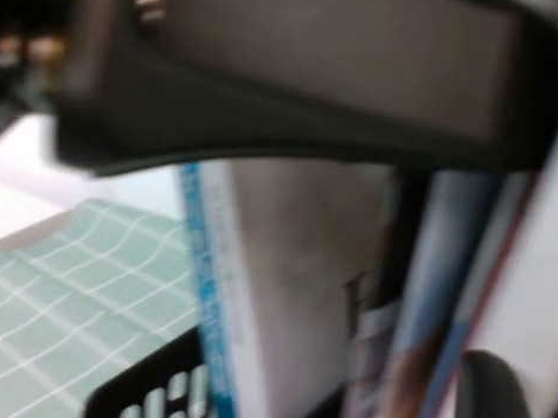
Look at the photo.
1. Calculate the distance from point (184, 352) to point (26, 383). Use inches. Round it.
~9 inches.
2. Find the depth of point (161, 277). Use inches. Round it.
~24 inches.
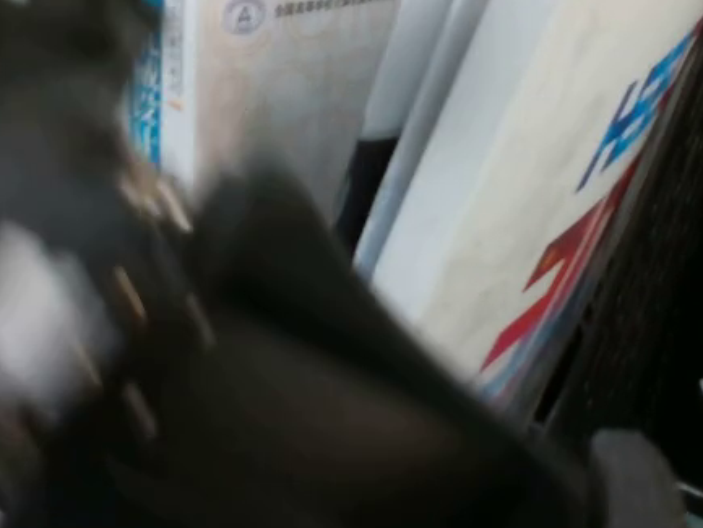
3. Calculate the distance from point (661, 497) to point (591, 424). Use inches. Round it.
~11 inches.
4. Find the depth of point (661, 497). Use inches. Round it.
~4 inches.
